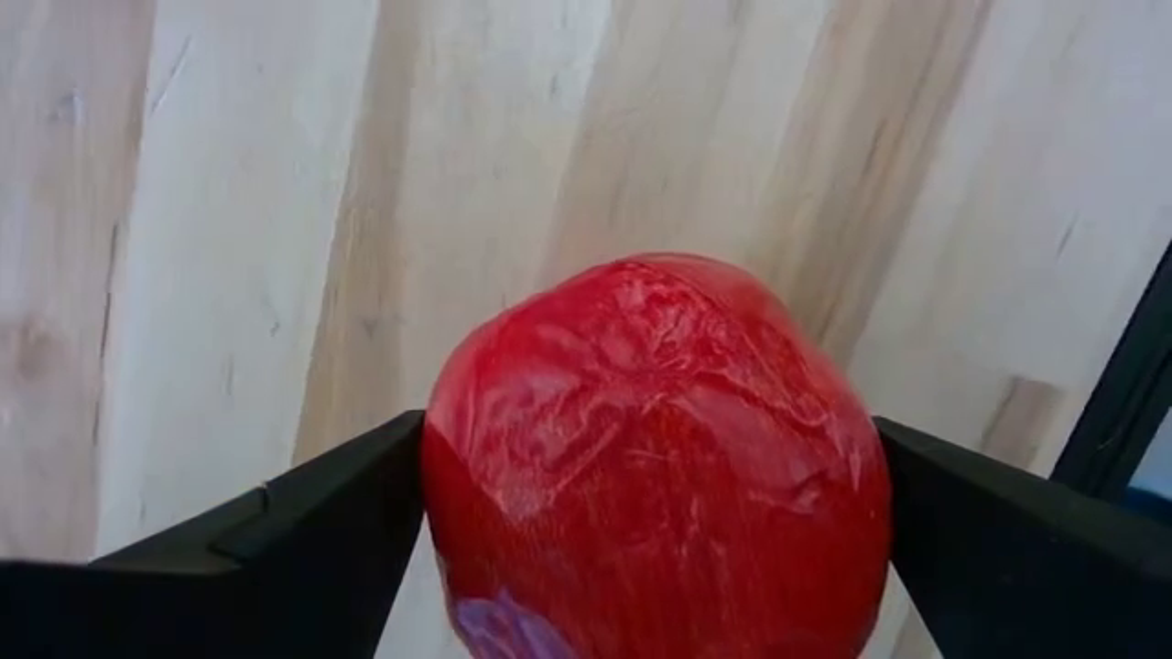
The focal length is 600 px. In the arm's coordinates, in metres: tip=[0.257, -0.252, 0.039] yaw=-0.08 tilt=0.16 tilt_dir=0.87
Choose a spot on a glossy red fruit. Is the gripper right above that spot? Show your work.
Glossy red fruit: pixel (660, 440)
Where the gripper would land: (646, 438)
Offset right in the image ≈ -0.004 m
Offset up in the image ≈ 0.014 m
Image right, in the arm's axes = (cos(yaw), sin(yaw)) = (cos(-0.08), sin(-0.08)) = (0.997, -0.080)
Image up, in the arm's axes = (-sin(yaw), cos(yaw)) = (0.080, 0.997)
Move = offset right × image right + offset up × image up = -0.004 × (0.997, -0.080) + 0.014 × (0.080, 0.997) = (-0.003, 0.014) m
New position = tip + move = (0.257, -0.252) + (-0.003, 0.014) = (0.254, -0.238) m
Distance to move = √((-0.003)² + 0.014²) = 0.014 m
Lined up (within 0.02 m)? 0.014 < 0.02, so yes
